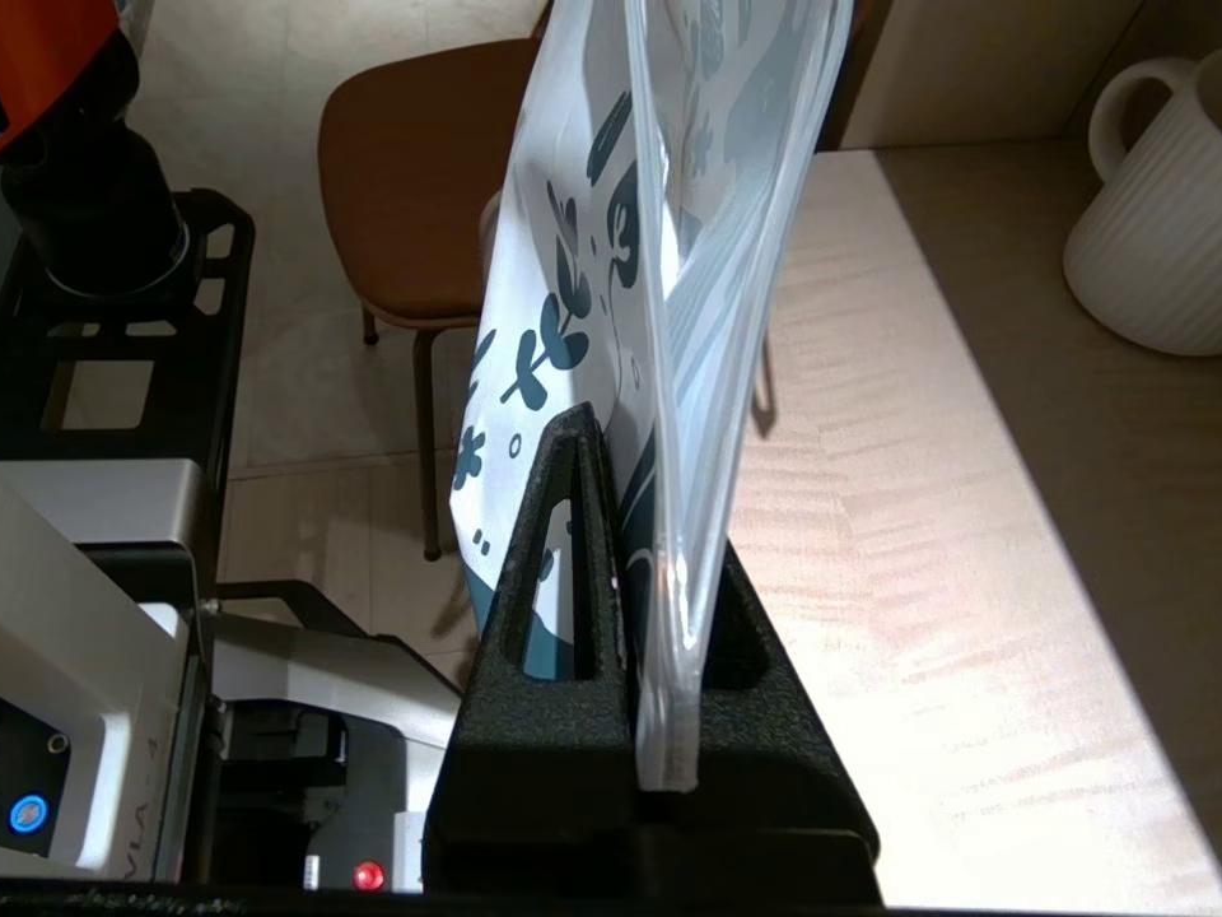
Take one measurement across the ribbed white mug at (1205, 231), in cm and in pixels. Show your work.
True size: about 12.1 cm
Edge pixels: (1205, 59), (1205, 354)
Size in the image = 354 - 59 = 295 px
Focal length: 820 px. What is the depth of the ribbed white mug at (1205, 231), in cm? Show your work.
Depth = focal length * true size / size in the image = 820 * 12.1 / 295 = 33.6 cm
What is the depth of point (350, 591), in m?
1.164
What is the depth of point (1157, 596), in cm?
30.9
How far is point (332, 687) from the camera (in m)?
0.828
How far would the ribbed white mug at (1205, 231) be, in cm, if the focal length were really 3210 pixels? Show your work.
Depth = focal length * true size / size in the image = 3210 * 12.1 / 295 = 131.7 cm
